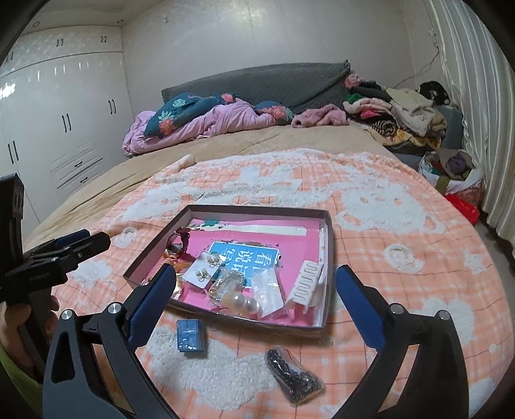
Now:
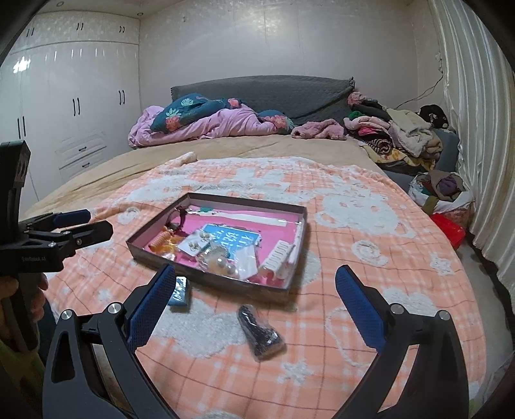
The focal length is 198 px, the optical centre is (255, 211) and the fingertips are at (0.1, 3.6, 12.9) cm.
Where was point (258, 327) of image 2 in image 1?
[293, 375]
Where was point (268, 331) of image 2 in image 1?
[304, 376]
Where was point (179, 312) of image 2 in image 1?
[196, 358]
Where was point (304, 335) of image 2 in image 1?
[344, 372]
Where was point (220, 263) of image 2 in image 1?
[238, 302]
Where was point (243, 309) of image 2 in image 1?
[272, 355]
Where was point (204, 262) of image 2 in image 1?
[217, 298]
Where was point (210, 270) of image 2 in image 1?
[227, 309]
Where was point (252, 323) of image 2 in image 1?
[286, 372]
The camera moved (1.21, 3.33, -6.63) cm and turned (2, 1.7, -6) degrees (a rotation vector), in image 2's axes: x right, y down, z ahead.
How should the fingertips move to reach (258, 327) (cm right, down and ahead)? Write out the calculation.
In image 1: (293, 375)
Lens distortion: too large to triangulate
Depth ~ 20.6 cm
Right of the camera ~ 0.3 cm
Down from the camera ~ 13.7 cm
From the fingertips = (right, down, depth) - fingertips = (0.3, 13.7, 20.6) - (0.1, 3.6, 12.9) = (0.2, 10.1, 7.7) cm
Between the fingers? no
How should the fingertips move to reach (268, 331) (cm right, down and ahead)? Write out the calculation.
In image 1: (304, 376)
Lens distortion: too large to triangulate
Depth ~ 20.1 cm
Right of the camera ~ 1.5 cm
Down from the camera ~ 13.9 cm
From the fingertips = (right, down, depth) - fingertips = (1.5, 13.9, 20.1) - (0.1, 3.6, 12.9) = (1.4, 10.3, 7.2) cm
Between the fingers? no
